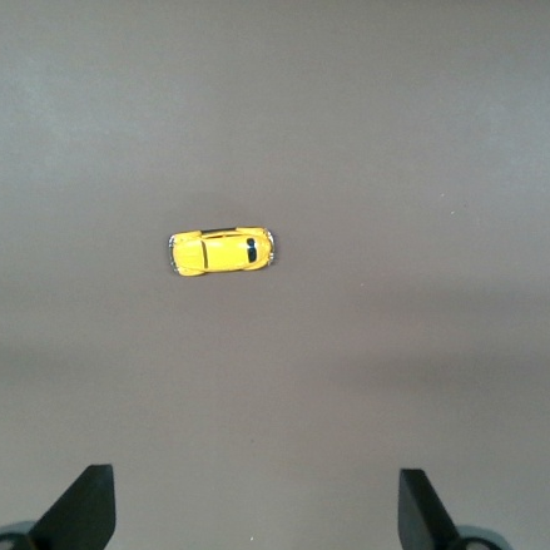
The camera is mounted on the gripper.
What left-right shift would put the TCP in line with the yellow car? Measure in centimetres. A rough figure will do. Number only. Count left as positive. 4
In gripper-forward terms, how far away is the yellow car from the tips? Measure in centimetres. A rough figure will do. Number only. 35
